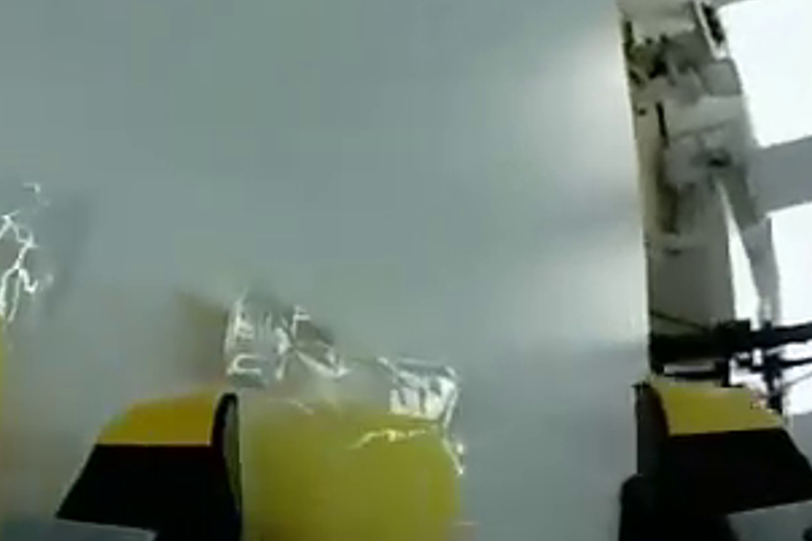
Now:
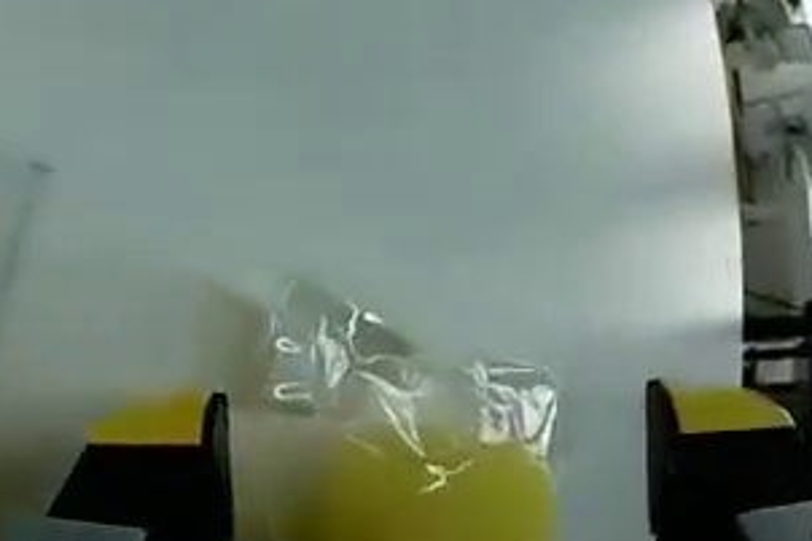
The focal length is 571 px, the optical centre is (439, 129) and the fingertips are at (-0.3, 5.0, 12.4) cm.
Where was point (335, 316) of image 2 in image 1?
[281, 312]
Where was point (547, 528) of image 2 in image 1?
[448, 491]
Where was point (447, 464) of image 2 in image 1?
[366, 429]
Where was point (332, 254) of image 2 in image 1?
[277, 264]
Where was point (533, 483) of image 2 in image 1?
[436, 452]
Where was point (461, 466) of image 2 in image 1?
[377, 432]
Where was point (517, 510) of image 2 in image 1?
[423, 473]
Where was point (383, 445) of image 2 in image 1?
[315, 409]
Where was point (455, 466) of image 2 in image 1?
[372, 432]
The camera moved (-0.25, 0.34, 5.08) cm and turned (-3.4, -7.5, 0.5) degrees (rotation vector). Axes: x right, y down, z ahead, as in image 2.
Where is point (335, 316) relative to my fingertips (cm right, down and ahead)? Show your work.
Match in image 1: (281, 312)
Lens distortion: too large to triangulate
Estimated depth ~ 16.1 cm
Right of the camera ~ -3.1 cm
Down from the camera ~ 5.6 cm
Offset = (right, down, depth) - fingertips = (-3.1, 5.6, 16.1) - (-0.3, 5.0, 12.4) = (-2.8, 0.6, 3.7) cm
Between the fingers? no
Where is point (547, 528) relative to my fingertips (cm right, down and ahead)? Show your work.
Match in image 1: (448, 491)
Lens distortion: too large to triangulate
Estimated depth ~ 15.1 cm
Right of the camera ~ 3.5 cm
Down from the camera ~ 13.1 cm
Offset = (right, down, depth) - fingertips = (3.5, 13.1, 15.1) - (-0.3, 5.0, 12.4) = (3.8, 8.1, 2.7) cm
Between the fingers? no
